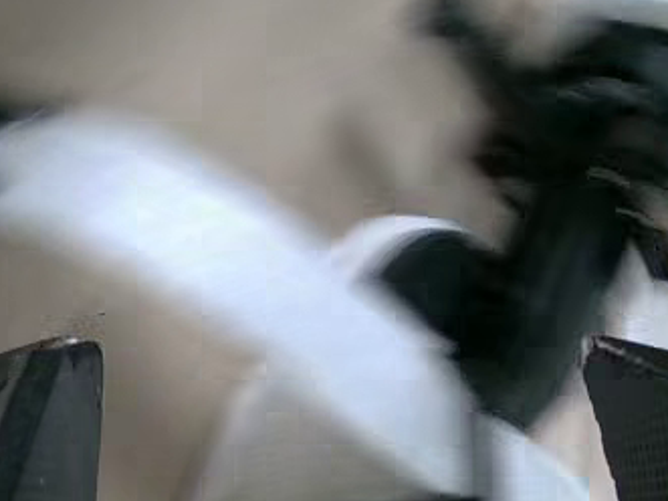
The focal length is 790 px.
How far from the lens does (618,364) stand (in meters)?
0.098

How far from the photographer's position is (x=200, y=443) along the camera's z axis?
17.6cm

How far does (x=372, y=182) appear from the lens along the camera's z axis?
0.784 ft

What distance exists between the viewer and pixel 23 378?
75 millimetres

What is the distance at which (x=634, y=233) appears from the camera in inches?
7.16

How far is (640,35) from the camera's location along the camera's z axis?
0.183 metres

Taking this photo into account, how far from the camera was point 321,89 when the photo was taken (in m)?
0.227

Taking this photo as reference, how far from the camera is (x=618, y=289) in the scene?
17.0cm

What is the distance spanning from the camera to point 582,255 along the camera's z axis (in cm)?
17.9
